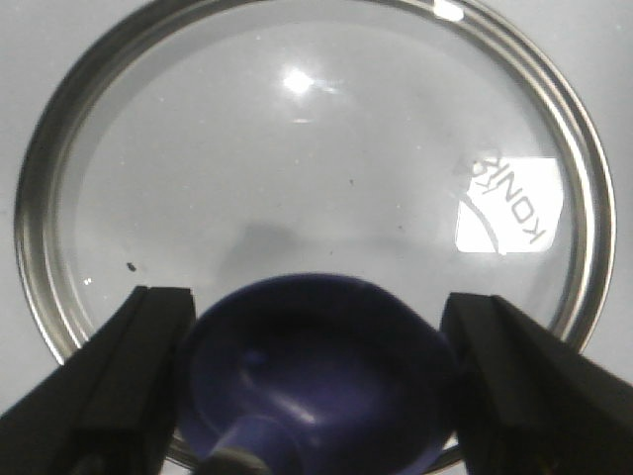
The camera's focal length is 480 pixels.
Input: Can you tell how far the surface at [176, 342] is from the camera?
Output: Around 9.3 cm.
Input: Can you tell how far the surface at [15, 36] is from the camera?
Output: Around 13.3 cm.
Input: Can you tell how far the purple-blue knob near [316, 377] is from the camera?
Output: Around 9.3 cm.
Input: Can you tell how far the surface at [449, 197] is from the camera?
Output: Around 14.9 cm.
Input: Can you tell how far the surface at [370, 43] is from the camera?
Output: Around 13.3 cm.
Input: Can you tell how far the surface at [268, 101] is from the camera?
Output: Around 13.9 cm.
